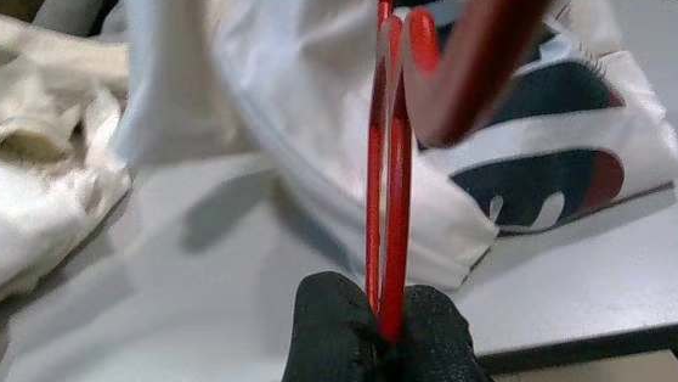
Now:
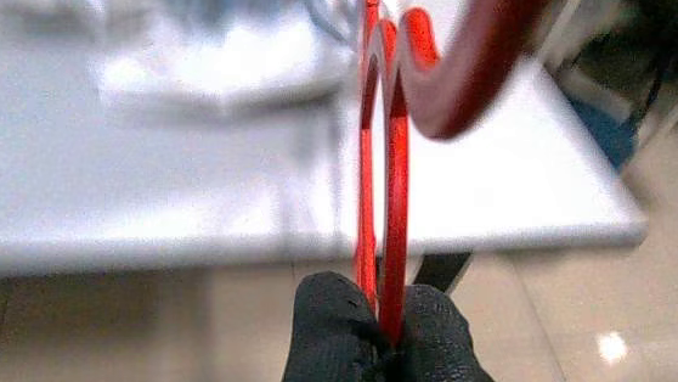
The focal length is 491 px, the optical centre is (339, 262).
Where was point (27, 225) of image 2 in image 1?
hidden
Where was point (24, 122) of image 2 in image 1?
hidden
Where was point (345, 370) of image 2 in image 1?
on the gripper
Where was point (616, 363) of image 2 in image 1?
out of view
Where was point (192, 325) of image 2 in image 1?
out of view
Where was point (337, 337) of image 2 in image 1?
on the gripper
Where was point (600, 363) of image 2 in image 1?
out of view
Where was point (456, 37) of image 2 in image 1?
on the gripper
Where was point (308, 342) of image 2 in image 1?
on the gripper
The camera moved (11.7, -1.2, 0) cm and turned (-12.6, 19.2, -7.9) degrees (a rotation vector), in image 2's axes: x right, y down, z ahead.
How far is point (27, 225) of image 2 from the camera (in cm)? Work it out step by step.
In image 1: hidden, so can't triangulate
Depth by eye ≈ 22.3 cm
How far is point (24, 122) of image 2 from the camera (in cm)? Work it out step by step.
In image 1: hidden, so can't triangulate
Depth by eye ≈ 25.3 cm
